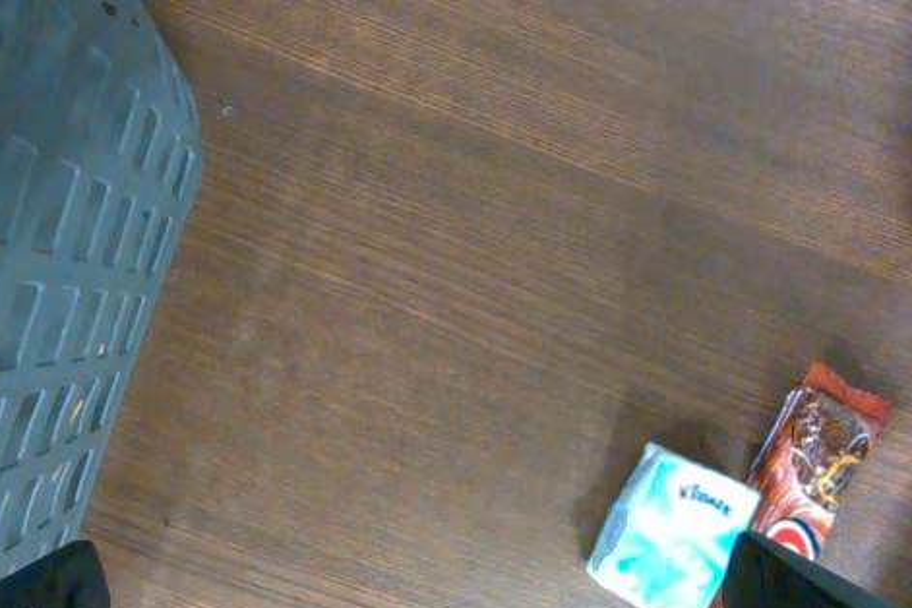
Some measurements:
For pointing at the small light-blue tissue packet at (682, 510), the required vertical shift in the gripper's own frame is down.
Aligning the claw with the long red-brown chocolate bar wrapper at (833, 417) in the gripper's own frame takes 0.197 metres to the right and 0.087 metres down.
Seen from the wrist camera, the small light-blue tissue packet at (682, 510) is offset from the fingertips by 0.123 metres to the right.
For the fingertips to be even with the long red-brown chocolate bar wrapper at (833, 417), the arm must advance 0.183 metres.
